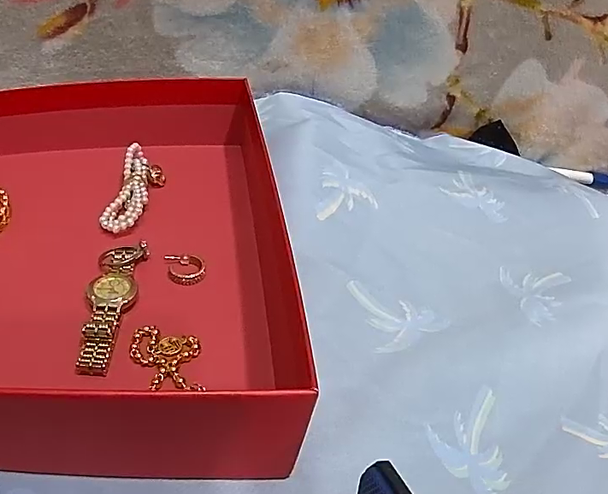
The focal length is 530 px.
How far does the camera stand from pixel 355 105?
41.6 cm

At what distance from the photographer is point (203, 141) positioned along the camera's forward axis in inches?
13.50

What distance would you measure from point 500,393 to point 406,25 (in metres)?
0.28

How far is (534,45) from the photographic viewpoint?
14.73 inches

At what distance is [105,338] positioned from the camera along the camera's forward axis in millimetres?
198

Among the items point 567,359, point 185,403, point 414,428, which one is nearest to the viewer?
point 185,403

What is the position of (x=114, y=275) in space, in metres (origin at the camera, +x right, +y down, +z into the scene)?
(-0.084, 0.012, 0.225)

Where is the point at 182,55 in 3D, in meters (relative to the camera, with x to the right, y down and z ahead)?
(-0.086, -0.150, 0.384)

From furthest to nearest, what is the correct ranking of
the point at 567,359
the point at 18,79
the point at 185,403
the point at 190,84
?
1. the point at 18,79
2. the point at 190,84
3. the point at 567,359
4. the point at 185,403

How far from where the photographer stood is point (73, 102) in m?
0.31

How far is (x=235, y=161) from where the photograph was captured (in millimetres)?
332

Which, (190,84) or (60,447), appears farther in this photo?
(190,84)

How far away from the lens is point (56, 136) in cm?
31.8

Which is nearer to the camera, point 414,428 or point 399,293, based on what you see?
point 414,428

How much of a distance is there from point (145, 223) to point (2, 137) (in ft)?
0.45

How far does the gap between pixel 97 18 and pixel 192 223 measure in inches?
8.03

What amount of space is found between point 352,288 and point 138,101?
7.11 inches

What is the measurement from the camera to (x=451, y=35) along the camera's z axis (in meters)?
0.38

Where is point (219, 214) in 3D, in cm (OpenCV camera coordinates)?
(-4.5, -1.8, 28.4)

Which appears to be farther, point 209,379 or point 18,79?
point 18,79

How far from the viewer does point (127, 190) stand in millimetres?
276

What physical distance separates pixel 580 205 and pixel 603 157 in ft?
0.44

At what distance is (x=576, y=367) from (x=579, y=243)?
10.0cm
